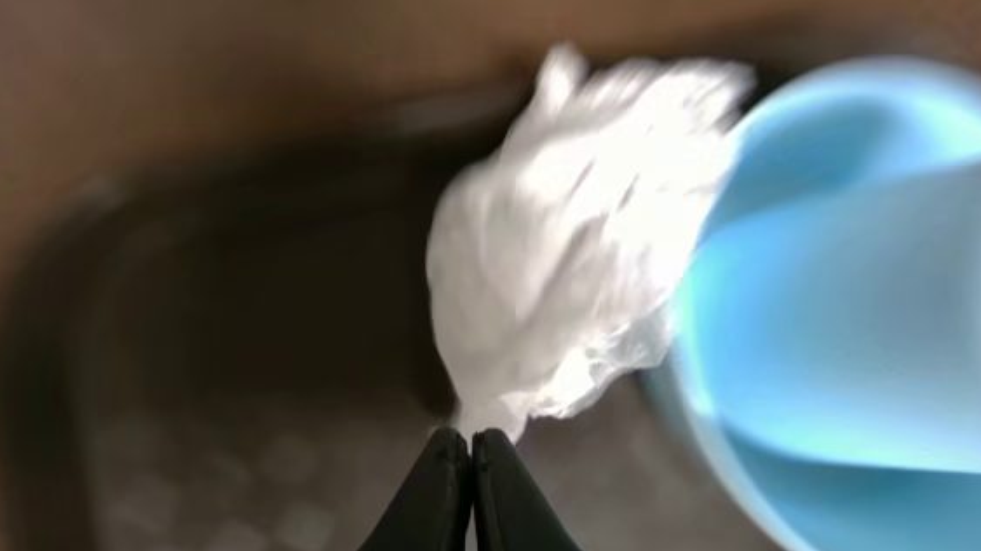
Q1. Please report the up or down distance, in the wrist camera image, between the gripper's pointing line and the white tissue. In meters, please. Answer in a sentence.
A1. In the gripper's frame, the white tissue sits relative to its pointing line, up or down, at 0.024 meters up.

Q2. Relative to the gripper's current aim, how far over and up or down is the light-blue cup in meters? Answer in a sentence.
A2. The in-plane displacement between the gripper axis and the light-blue cup amounts to 0.109 meters to the right and 0.039 meters up.

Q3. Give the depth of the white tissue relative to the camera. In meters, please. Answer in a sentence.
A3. The white tissue lies at roughly 0.124 meters from the camera.

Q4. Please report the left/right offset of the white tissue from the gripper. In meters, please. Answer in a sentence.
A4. Seen from the wrist camera, the white tissue is offset from the fingertips by 0.023 meters to the right.

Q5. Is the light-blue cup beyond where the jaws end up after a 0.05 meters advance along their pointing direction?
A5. yes

